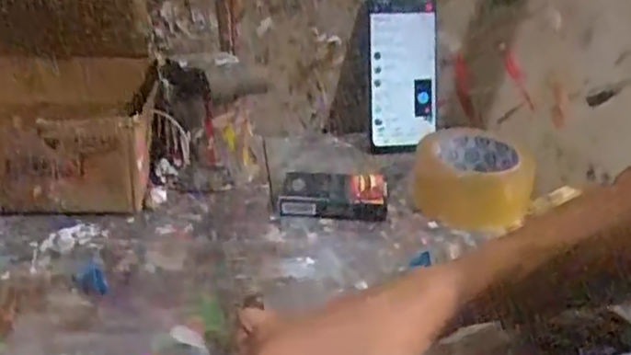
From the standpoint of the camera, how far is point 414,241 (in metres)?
0.538

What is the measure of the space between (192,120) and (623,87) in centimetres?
48.8

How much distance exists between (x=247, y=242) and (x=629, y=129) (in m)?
0.489

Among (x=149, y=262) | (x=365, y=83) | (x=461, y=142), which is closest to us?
(x=149, y=262)

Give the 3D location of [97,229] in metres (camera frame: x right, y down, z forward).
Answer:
(-0.183, 0.043, 0.539)

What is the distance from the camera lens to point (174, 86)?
57.5 cm

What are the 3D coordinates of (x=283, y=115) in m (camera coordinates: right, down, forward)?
(-0.032, -0.062, 0.646)

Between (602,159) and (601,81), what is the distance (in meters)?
0.097

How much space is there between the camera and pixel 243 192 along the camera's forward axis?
0.603 meters

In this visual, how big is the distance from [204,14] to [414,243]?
11.87 inches

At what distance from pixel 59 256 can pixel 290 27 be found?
340 millimetres

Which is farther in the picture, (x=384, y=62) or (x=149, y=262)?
(x=384, y=62)

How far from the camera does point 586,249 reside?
430mm

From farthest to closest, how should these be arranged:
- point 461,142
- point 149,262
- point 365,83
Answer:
point 365,83 → point 461,142 → point 149,262

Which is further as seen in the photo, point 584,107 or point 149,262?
point 584,107

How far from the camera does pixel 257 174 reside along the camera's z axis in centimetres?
59.6

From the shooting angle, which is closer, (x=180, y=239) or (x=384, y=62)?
(x=180, y=239)

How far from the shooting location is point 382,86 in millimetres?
664

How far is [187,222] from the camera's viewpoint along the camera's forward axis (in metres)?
0.553

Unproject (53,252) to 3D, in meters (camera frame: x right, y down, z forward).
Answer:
(-0.205, 0.059, 0.507)

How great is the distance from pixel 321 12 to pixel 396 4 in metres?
0.083

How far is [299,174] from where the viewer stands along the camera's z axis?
1.938 feet

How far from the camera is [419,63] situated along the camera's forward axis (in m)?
0.664
